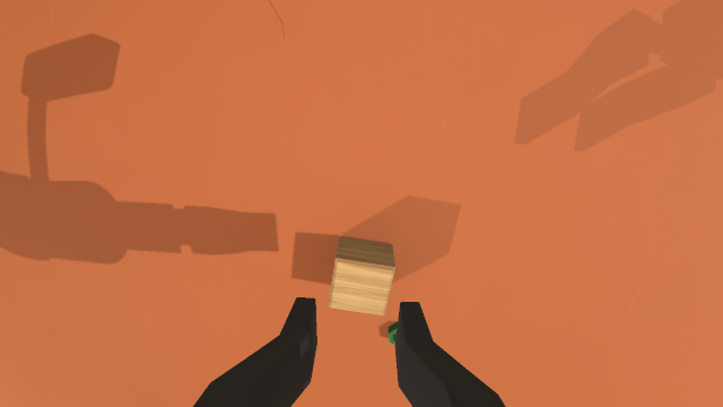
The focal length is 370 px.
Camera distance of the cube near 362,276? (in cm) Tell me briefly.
17.6 centimetres or so.
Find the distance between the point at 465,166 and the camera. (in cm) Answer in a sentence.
Its depth is about 18.8 centimetres.
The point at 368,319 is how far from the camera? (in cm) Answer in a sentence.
The camera is 21.8 centimetres from the point at 368,319.
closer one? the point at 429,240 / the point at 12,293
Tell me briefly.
The point at 429,240.
